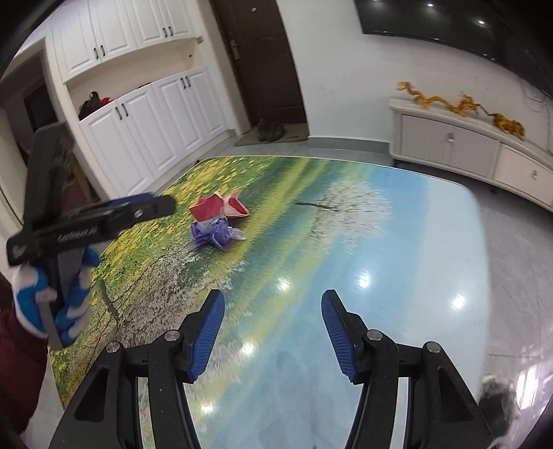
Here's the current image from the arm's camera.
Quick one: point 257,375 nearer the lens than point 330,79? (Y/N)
Y

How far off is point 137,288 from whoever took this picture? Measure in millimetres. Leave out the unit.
241

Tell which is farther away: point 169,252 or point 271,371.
point 169,252

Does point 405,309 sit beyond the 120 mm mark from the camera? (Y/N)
Y

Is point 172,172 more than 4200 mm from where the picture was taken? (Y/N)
N

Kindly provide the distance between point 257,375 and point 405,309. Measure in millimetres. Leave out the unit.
132

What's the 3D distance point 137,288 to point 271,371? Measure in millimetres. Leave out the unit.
210

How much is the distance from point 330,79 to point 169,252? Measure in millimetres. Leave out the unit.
1354

